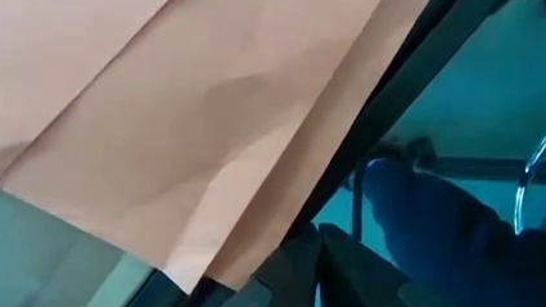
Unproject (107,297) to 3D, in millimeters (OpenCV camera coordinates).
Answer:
(-41, 36, 101)

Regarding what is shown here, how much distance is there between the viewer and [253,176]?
0.315 feet

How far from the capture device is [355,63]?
0.098 meters

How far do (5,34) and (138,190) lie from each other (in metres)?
0.042

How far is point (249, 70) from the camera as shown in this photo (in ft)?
0.306

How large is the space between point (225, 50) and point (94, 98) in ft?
0.099

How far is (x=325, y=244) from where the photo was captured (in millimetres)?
88

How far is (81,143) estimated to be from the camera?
0.091m

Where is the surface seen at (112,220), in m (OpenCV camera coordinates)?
(-0.037, 0.015, 0.094)

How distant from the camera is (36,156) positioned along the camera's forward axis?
0.091 meters

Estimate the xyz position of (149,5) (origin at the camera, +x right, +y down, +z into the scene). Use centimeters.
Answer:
(-2.6, -3.1, 8.8)

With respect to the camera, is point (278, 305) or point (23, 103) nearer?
point (278, 305)

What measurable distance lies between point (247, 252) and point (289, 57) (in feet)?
0.156

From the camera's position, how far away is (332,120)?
0.100 m

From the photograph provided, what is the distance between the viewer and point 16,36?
8.6cm

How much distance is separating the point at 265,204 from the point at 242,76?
3.1cm

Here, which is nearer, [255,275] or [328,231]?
[255,275]

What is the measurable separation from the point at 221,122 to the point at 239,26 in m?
0.021

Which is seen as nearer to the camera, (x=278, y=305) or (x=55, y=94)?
(x=278, y=305)

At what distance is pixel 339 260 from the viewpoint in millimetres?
79
